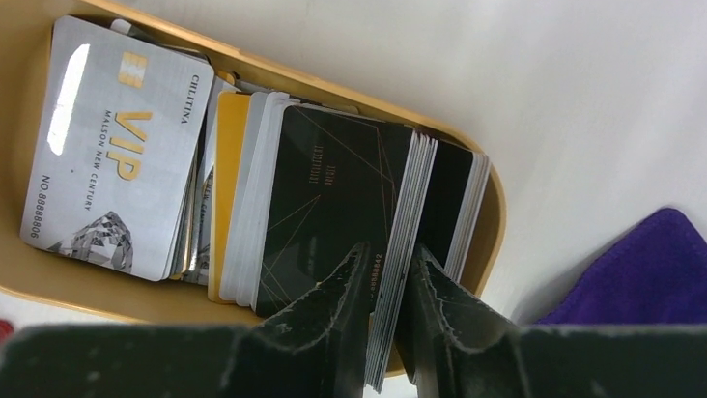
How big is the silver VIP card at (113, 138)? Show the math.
Actual span ≈ 8.3 cm
Edge pixels: (85, 259), (136, 39)
Apparent span = √((136 - 85)² + (259 - 39)²) = 226 px
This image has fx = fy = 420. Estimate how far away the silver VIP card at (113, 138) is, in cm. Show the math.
Distance from the camera = focal length × actual span / apparent span = 420 × 8.3 / 226 = 15.4 cm
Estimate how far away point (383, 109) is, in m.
0.149
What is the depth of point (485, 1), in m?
0.181
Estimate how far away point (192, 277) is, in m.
0.166
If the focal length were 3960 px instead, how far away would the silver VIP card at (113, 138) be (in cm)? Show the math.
Distance from the camera = focal length × actual span / apparent span = 3960 × 8.3 / 226 = 145.4 cm
